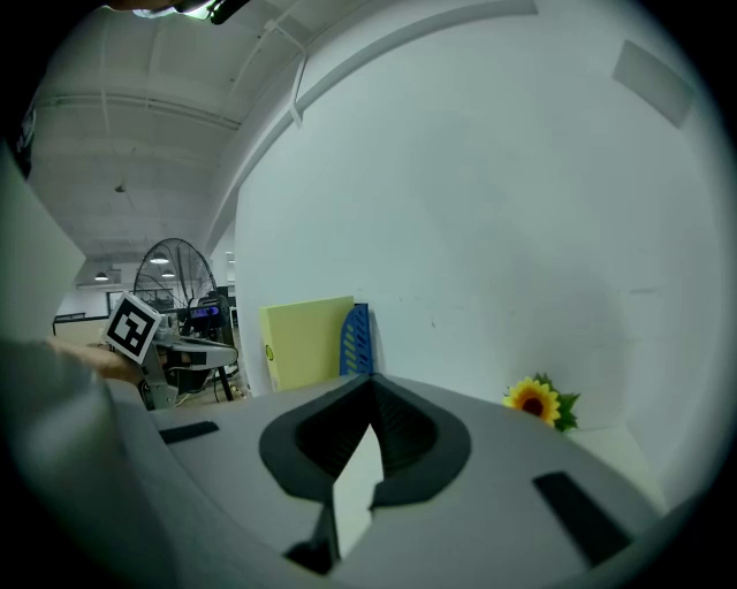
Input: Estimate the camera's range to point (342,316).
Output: 0.398 m
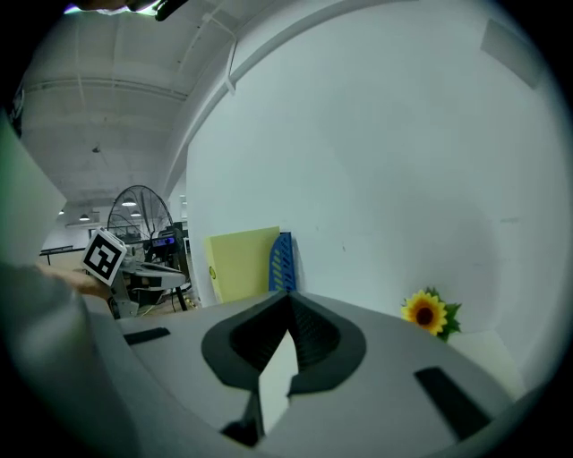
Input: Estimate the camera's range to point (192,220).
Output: 1.132 m
